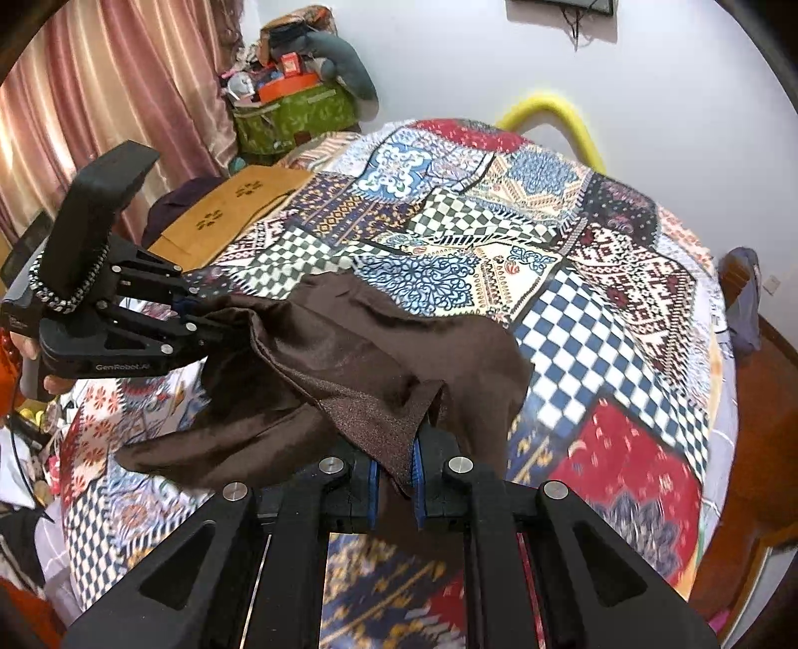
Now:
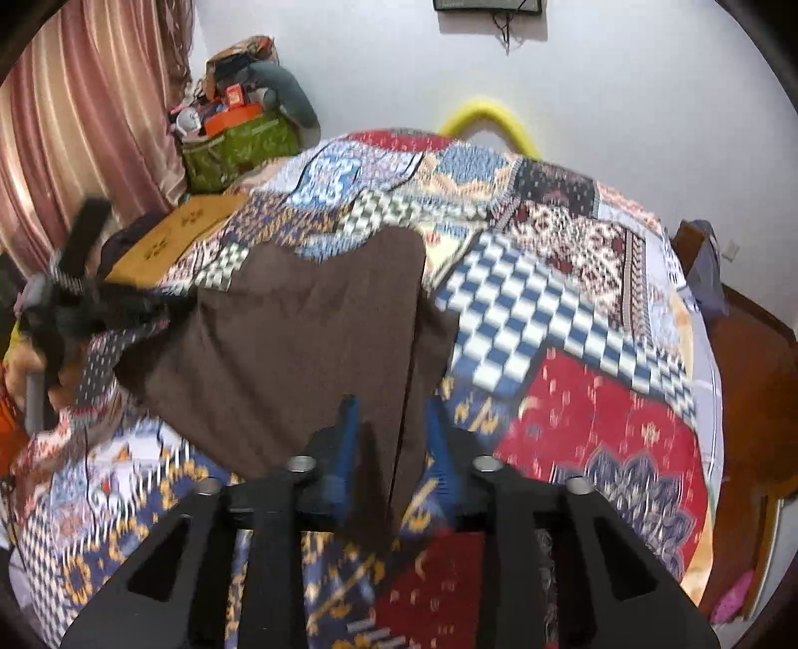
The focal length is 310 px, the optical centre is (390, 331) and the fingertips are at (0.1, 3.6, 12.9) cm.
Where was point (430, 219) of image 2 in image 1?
[506, 237]
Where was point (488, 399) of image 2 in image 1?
[547, 437]
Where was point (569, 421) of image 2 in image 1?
[607, 464]
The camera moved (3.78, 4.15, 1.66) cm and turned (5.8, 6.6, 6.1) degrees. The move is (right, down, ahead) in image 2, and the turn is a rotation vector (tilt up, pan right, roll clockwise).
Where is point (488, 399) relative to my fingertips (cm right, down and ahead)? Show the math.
Match in image 1: (547, 437)
Lens distortion: too large to triangulate
Depth: about 17.4 cm
Right of the camera: about 5.8 cm
Down from the camera: about 4.1 cm
From the fingertips = (right, down, depth) - fingertips = (5.8, 4.1, 17.4) - (0.1, 3.6, 12.9) = (5.7, 0.5, 4.5) cm
Between the fingers? no
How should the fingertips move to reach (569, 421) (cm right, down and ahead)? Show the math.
Match in image 1: (607, 464)
Lens distortion: too large to triangulate
Depth: about 15.5 cm
Right of the camera: about 10.6 cm
Down from the camera: about 5.3 cm
From the fingertips = (right, down, depth) - fingertips = (10.6, 5.3, 15.5) - (0.1, 3.6, 12.9) = (10.5, 1.7, 2.6) cm
Between the fingers? no
